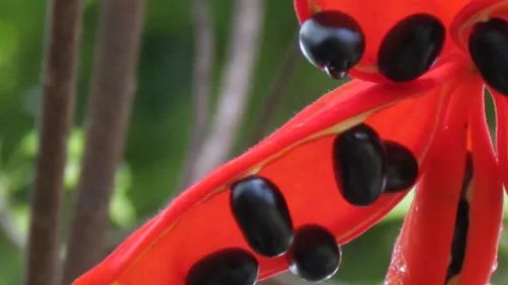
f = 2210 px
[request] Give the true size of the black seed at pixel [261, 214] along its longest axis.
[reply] Approximately 1.5 centimeters.
